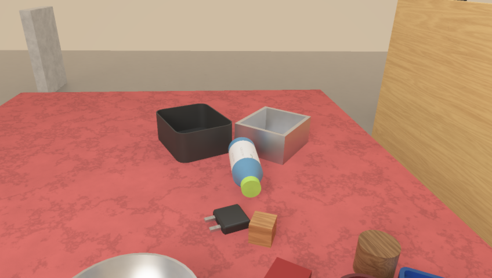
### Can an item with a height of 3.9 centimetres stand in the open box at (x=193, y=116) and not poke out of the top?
yes

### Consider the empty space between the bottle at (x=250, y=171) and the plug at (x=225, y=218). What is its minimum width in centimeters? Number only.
2.2

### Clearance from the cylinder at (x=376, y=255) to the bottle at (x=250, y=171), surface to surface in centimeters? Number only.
16.3

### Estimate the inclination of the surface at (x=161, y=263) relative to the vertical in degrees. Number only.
23

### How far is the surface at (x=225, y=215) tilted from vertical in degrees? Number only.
90

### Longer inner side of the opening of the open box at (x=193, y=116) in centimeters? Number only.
13.8

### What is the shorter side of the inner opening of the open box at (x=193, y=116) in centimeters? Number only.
11.1

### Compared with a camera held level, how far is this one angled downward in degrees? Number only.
25

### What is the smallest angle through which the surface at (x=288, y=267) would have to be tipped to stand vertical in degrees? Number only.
90

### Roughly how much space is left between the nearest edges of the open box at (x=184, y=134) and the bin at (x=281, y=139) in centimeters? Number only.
0.5

